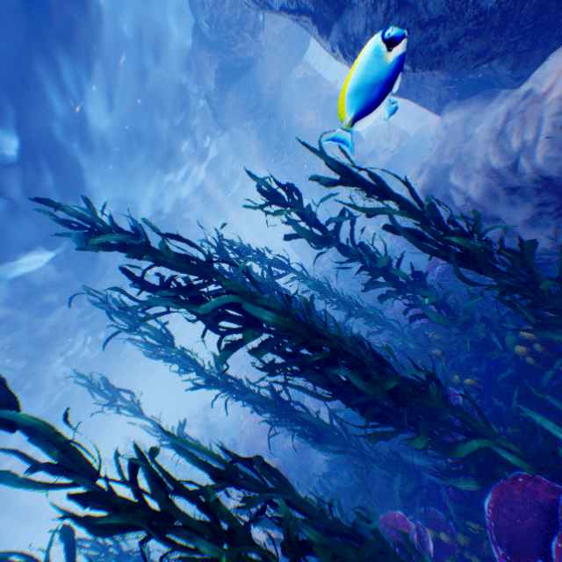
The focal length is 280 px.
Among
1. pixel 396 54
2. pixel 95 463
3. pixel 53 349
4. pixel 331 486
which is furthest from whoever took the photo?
pixel 95 463

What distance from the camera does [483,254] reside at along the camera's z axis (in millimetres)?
3092

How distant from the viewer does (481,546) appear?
429cm

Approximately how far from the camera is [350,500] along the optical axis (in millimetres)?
6941

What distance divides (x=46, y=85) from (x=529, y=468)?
12.3 metres

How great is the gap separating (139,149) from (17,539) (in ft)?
131

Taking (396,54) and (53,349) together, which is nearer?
(396,54)

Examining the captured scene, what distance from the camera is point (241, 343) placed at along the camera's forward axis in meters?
3.61

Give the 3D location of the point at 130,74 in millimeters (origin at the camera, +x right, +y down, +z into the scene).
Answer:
(-5167, -7095, 9641)

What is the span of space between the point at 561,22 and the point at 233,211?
35481 millimetres

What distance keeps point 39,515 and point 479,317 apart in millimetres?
46898

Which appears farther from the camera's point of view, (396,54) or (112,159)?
(112,159)

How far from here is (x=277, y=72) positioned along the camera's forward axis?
15.2 m

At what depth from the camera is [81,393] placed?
22.1 meters

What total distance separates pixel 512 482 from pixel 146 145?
50.2 ft

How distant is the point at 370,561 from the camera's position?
2729mm

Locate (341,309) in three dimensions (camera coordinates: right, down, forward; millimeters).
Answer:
(1568, 744, 7324)

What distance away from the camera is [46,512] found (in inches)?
1299

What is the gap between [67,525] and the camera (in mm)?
3674

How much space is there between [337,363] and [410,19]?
18.3ft

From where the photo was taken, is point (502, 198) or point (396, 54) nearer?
point (396, 54)

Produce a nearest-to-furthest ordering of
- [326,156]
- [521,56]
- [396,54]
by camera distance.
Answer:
[396,54] → [326,156] → [521,56]

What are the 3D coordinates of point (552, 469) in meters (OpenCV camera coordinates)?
(3.16, 2.19, 3.27)
